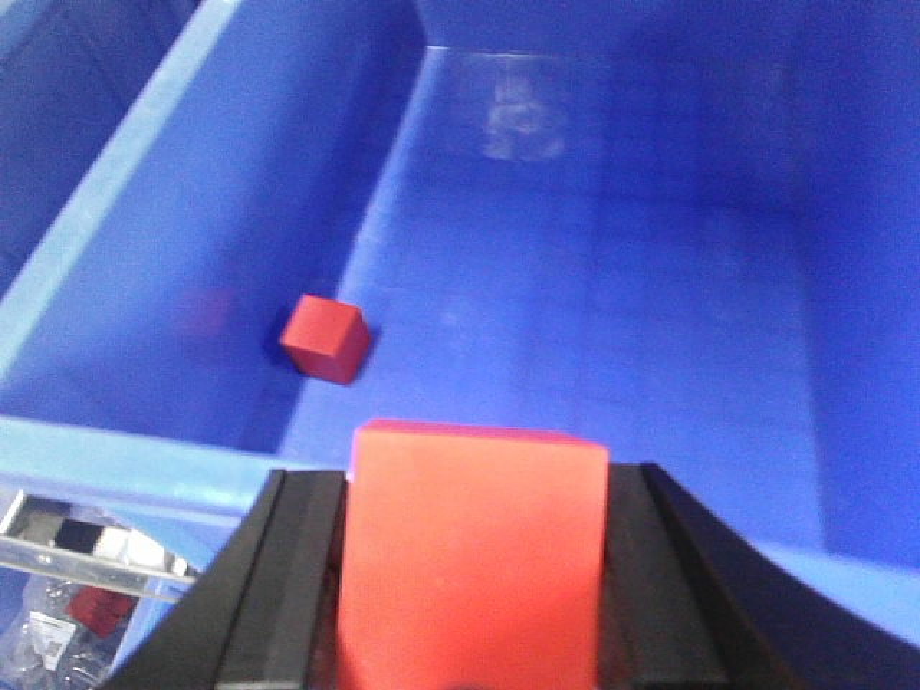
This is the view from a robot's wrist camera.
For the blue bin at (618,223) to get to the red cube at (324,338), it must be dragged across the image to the left.
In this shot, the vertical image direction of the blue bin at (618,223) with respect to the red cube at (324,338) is up.
